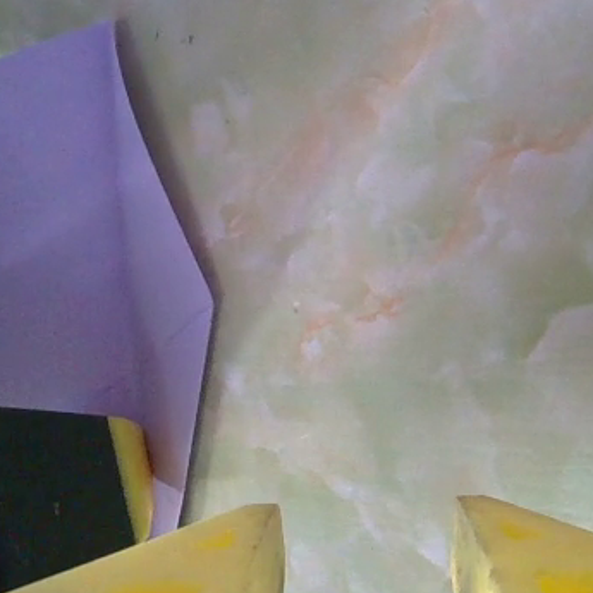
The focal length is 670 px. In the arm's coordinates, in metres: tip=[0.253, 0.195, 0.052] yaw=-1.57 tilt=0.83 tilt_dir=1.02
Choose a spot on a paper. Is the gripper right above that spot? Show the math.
Paper: at (38, 234)
Going straight down, the gripper lands at: (517, 459)
Offset right in the image ≈ -0.150 m
Offset up in the image ≈ 0.045 m
Image right, in the arm's axes = (cos(yaw), sin(yaw)) = (cos(-1.57), sin(-1.57)) = (0.001, -1.000)
Image up, in the arm's axes = (-sin(yaw), cos(yaw)) = (1.000, 0.001)
Move = offset right * image right + offset up * image up = -0.150 * (0.001, -1.000) + 0.045 * (1.000, 0.001) = (0.045, 0.150) m
New position = tip + move = (0.253, 0.195) + (0.045, 0.150) = (0.298, 0.345) m
Length of the move = sqrt(0.045^2 + 0.150^2) = 0.157 m
Lined up (within 0.02 m)? 0.157 >= 0.02, so no
